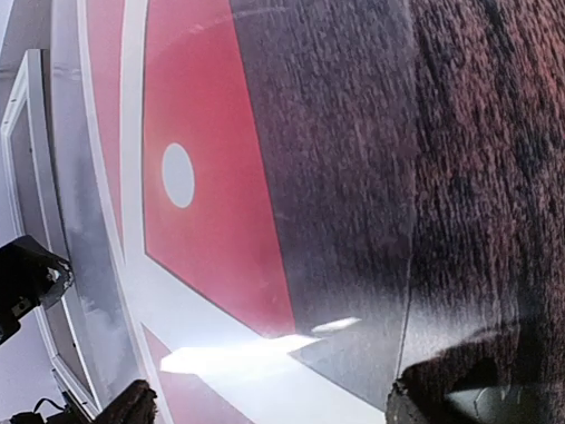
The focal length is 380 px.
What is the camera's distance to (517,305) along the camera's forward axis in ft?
0.227

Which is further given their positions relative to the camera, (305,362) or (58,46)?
(58,46)

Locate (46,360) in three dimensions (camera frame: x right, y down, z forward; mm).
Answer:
(-556, 358, 729)

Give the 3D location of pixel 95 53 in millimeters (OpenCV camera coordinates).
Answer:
(-111, -94, 192)

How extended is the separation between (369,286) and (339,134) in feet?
0.131

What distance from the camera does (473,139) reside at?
7.0 centimetres

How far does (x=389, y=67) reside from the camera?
80 millimetres

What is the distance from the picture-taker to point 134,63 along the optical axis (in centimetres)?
15.8

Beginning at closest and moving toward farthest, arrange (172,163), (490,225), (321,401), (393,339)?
(490,225), (393,339), (321,401), (172,163)

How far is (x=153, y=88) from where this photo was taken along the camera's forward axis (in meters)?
0.150

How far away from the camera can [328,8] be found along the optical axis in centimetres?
8.7

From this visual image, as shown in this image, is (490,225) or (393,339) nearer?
(490,225)

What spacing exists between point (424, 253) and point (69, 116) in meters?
0.258

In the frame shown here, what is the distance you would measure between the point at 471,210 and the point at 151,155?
134 mm

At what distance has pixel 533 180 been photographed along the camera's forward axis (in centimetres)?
6.3

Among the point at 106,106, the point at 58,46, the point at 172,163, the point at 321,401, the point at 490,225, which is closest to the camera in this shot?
the point at 490,225

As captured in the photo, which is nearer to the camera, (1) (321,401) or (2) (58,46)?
(1) (321,401)

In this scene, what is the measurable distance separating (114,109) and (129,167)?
3.5 centimetres

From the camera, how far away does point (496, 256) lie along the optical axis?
7.1cm

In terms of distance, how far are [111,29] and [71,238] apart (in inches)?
7.55

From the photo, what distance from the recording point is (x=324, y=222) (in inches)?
4.00

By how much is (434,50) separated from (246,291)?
97 mm

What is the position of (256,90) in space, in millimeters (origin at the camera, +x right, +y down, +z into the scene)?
(-8, -36, 109)
